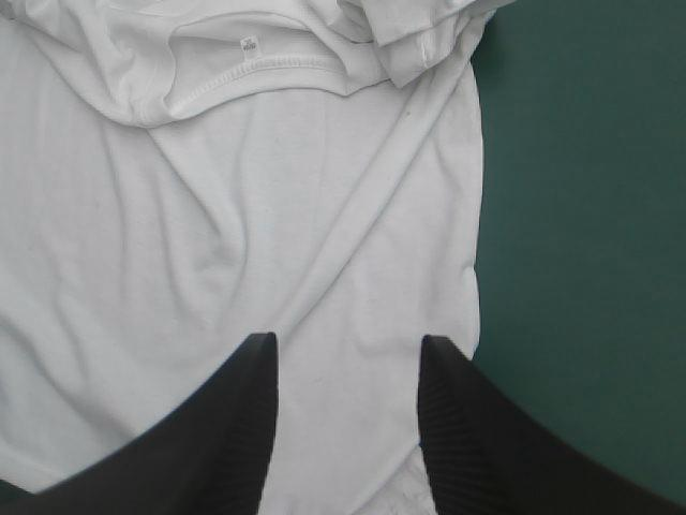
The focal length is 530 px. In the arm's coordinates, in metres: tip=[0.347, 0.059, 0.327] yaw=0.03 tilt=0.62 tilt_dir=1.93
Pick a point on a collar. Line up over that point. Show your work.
Collar: at (257, 70)
Spot straight below the gripper: (420, 359)
Offset right in the picture ≈ -0.124 m
Offset up in the picture ≈ 0.217 m
Picture right, in the arm's axes = (cos(yaw), sin(yaw)) = (cos(0.03), sin(0.03)) = (1.000, 0.030)
Picture up, in the arm's axes = (-sin(yaw), cos(yaw)) = (-0.030, 1.000)
Move = offset right * picture right + offset up * picture up = -0.124 * (1.000, 0.030) + 0.217 * (-0.030, 1.000) = (-0.131, 0.213) m
Goal = tip + move = (0.347, 0.059) + (-0.131, 0.213) = (0.216, 0.272) m
Length of the move = sqrt((-0.131)^2 + 0.213^2) = 0.250 m
Lined up before moving (within 0.02 m)? 0.250 >= 0.02, so no
